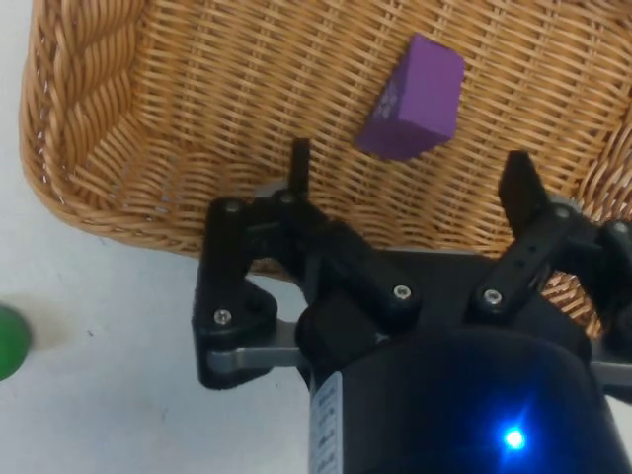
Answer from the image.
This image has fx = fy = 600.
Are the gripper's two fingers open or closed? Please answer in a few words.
They are open.
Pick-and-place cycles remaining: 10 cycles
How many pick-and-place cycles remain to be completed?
10 cycles
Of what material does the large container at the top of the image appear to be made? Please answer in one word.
Wicker
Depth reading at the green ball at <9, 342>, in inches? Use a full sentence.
Seen from the camera, the green ball at <9, 342> lies at a depth of 13.3in.
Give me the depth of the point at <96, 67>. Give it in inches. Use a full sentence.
The range from the camera to the point at <96, 67> is 9.7in.
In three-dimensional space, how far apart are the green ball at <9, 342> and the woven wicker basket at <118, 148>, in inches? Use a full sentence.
The 3D distance between the green ball at <9, 342> and the woven wicker basket at <118, 148> comes to 5.6in.
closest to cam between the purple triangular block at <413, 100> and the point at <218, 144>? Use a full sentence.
Of the purple triangular block at <413, 100> and the point at <218, 144>, the shallower in depth is the purple triangular block at <413, 100>.
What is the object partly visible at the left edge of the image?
It is a rounded green object that resembles a ball.
